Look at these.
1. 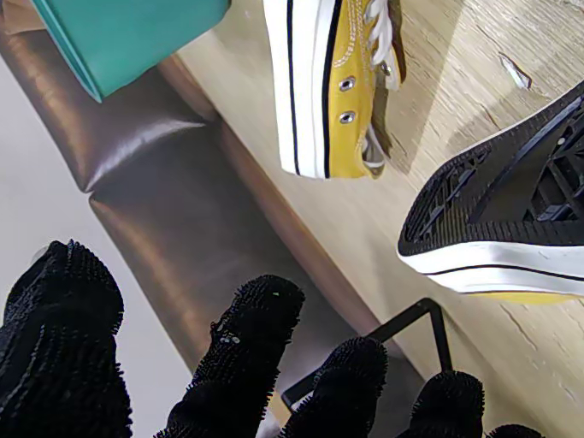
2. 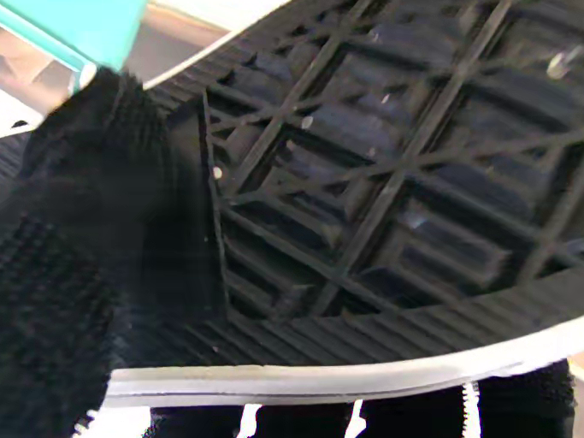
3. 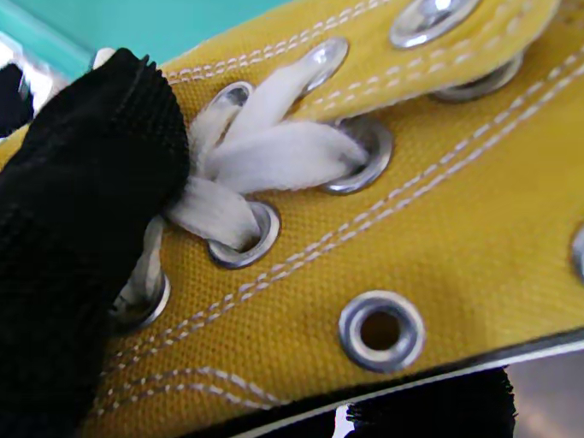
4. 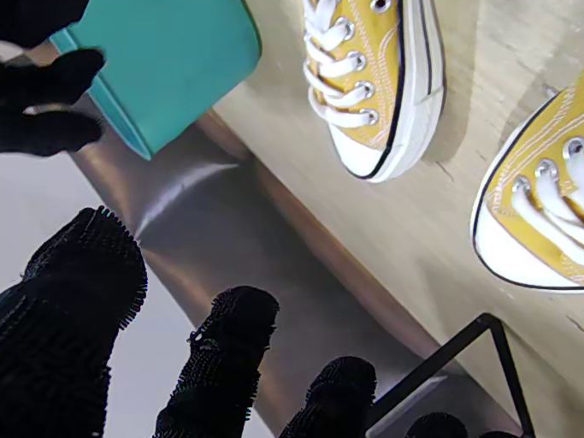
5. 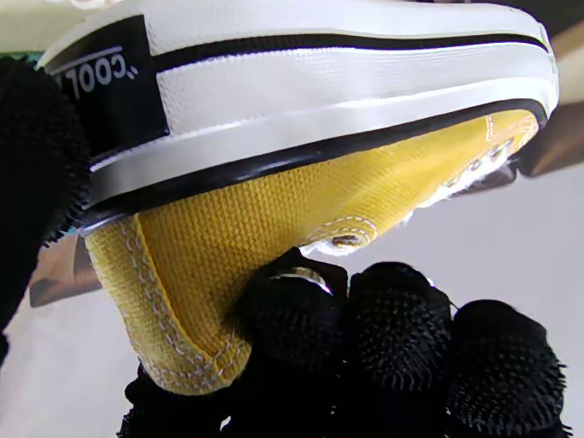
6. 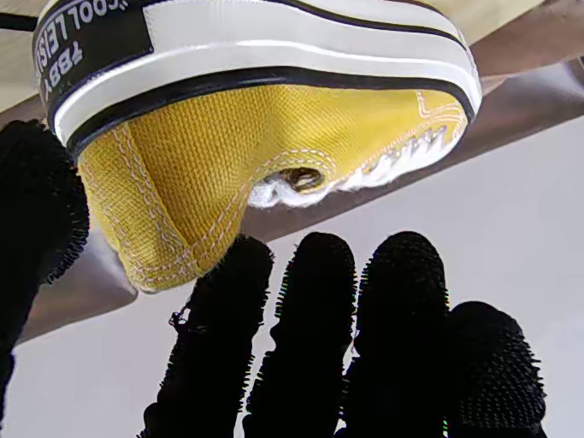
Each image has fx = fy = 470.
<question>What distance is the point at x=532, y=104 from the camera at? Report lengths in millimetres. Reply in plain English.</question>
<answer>Looks like 360 mm.</answer>
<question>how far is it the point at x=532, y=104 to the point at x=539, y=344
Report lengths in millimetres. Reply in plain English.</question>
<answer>About 173 mm.</answer>
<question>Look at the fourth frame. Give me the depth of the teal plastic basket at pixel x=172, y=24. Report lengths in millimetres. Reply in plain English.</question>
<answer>Looks like 390 mm.</answer>
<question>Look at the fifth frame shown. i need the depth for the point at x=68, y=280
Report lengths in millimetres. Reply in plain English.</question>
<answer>Roughly 768 mm from the viewpoint.</answer>
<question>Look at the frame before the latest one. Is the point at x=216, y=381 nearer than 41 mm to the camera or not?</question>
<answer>No.</answer>
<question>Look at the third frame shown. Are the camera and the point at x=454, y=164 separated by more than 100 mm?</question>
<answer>No.</answer>
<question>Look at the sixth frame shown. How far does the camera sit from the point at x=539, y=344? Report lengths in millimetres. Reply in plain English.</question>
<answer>341 mm or so.</answer>
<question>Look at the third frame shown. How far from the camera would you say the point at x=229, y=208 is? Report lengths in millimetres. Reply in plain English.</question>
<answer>Its depth is about 74 mm.</answer>
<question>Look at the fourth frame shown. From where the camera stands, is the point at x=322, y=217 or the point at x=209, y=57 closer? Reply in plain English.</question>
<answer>Closer: the point at x=209, y=57</answer>
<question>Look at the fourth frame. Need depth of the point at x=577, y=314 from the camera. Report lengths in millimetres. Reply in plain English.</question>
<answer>Roughly 316 mm.</answer>
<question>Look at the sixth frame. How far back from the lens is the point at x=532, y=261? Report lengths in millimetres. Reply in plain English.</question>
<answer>It's 348 mm away.</answer>
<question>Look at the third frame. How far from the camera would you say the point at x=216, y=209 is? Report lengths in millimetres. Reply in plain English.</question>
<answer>Approximately 74 mm.</answer>
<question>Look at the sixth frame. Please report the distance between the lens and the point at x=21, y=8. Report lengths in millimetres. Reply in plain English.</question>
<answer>I'd say 329 mm.</answer>
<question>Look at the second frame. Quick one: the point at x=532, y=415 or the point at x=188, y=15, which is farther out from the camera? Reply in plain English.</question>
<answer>That's the point at x=188, y=15.</answer>
